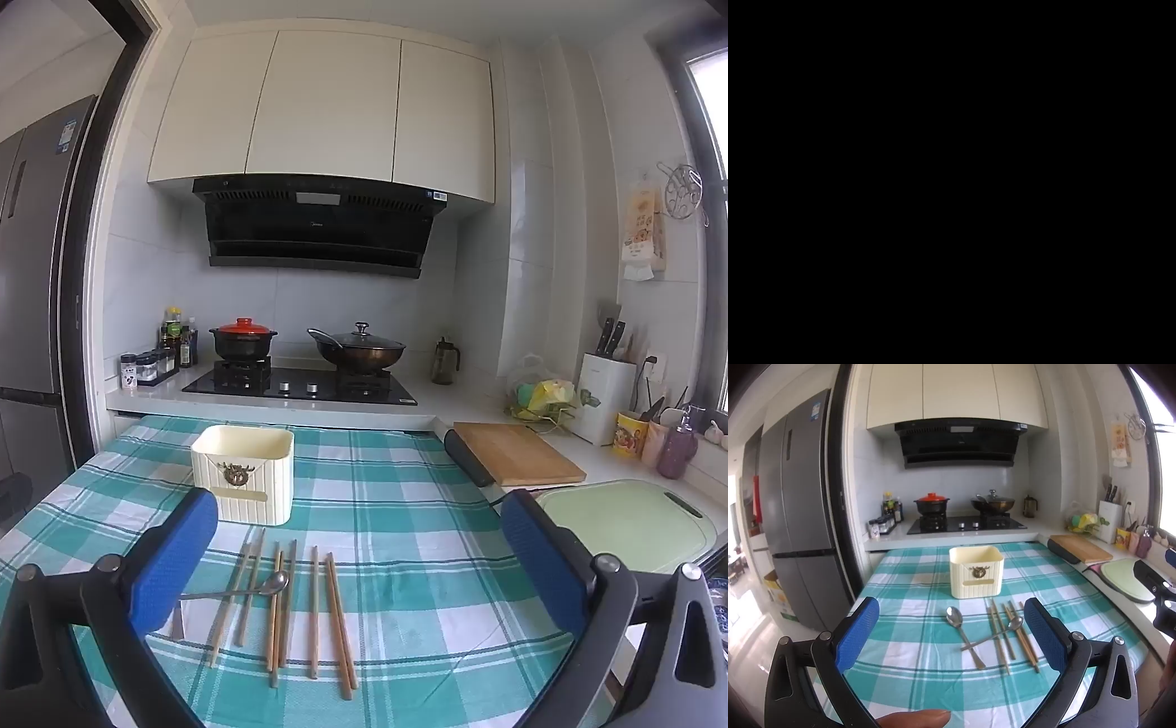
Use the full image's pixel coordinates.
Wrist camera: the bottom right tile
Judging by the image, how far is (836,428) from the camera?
1.924ft

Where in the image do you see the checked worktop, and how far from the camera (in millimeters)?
(901, 666), 301 millimeters

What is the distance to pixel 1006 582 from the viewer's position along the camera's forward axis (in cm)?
59.9

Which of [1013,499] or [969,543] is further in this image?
[1013,499]

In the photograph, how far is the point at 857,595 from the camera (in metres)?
0.959

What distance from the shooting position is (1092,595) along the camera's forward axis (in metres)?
0.443

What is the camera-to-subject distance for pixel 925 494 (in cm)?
138.7

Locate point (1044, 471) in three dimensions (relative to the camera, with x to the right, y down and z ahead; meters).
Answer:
(0.717, -0.599, 1.091)

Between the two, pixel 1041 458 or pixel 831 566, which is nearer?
pixel 831 566

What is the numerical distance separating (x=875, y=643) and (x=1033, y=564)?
0.675 m

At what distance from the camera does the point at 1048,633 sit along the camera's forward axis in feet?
0.250

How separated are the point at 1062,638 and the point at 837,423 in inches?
42.71

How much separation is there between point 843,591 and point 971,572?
2.994 ft

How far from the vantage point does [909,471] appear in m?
1.305

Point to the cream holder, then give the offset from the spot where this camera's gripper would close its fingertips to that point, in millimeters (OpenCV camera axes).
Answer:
[975, 571], offset (74, 29, 359)

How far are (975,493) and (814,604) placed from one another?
162.3 centimetres

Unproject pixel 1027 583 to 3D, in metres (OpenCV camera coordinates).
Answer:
(0.280, 0.123, 0.576)

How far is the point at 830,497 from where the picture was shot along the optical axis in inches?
28.62

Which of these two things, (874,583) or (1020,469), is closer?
(874,583)
